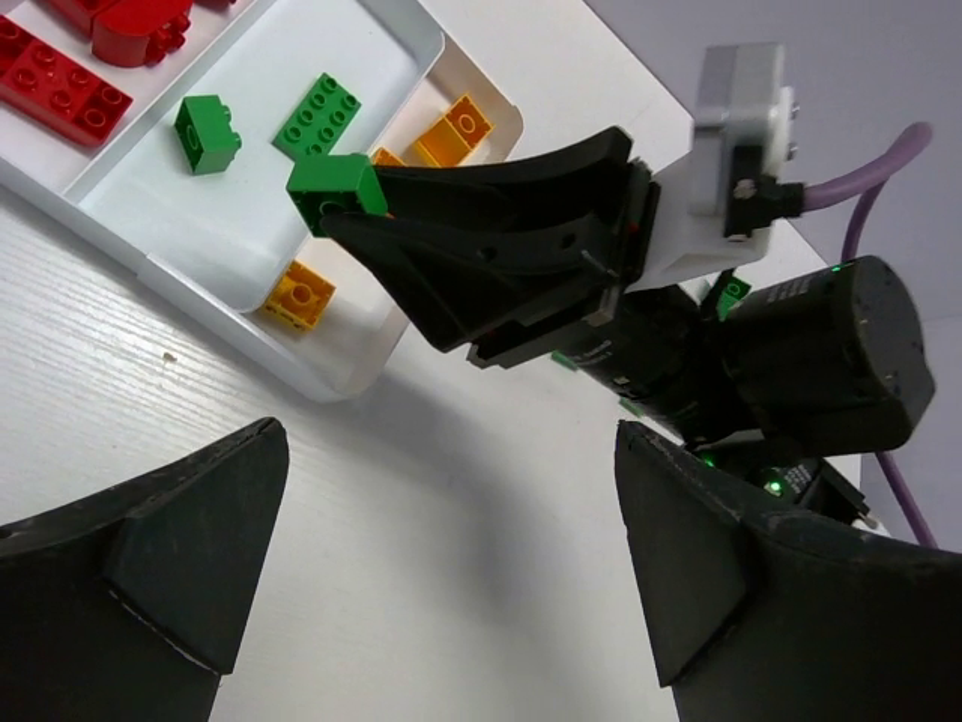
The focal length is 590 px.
Does moving the gripper forward 10 cm result in the fingertips stopping short of the white plastic compartment tray at [212, 241]? Reply YES or NO. YES
If the green lego at [208, 139] stays put, does the gripper need to shift left to align with it? Reply YES or NO. YES
Is the white plastic compartment tray at [212, 241] located left of the jaws in this frame? Reply YES or NO. YES
Is a 10 cm forward movement of the gripper going to overshoot the green lego at [208, 139] with the fingertips? Reply YES or NO. NO
